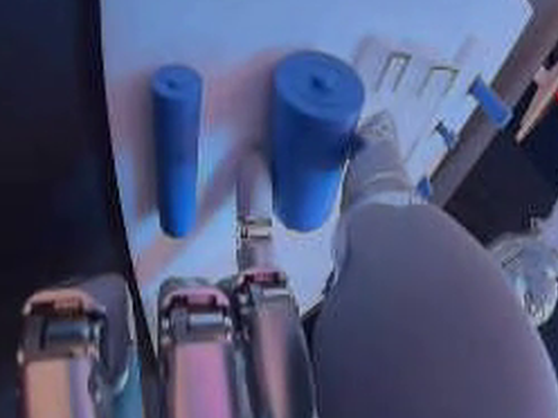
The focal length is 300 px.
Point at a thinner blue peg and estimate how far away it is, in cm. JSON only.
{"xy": [178, 147], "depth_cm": 8.0}
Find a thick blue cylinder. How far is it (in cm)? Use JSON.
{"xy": [311, 135], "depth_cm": 10.5}
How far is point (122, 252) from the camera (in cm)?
11.4
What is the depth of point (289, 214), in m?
0.137
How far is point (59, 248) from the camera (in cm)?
8.8
